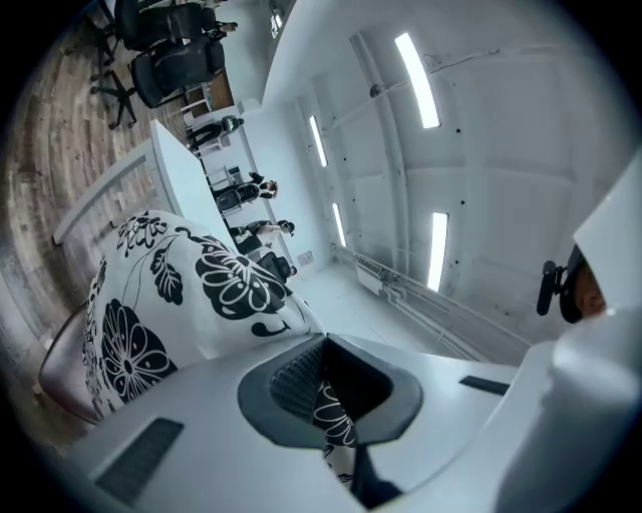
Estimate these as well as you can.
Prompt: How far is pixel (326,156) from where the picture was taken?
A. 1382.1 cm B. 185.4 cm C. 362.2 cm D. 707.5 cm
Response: C

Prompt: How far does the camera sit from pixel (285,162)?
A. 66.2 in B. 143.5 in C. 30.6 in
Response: B

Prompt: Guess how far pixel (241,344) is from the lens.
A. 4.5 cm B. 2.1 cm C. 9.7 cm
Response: C

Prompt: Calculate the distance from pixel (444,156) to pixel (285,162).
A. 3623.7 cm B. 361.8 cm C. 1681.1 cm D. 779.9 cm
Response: B

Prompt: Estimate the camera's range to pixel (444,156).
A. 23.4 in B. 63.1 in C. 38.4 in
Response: B

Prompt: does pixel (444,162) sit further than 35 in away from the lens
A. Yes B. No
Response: A

